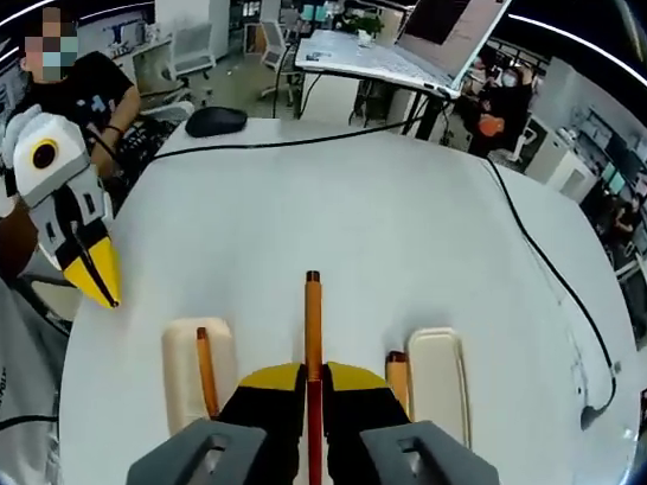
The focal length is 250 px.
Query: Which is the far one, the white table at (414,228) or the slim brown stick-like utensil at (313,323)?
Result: the white table
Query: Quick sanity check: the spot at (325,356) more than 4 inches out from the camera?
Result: yep
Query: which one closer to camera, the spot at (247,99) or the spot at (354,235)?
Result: the spot at (354,235)
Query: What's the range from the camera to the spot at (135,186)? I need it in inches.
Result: 9.5 inches
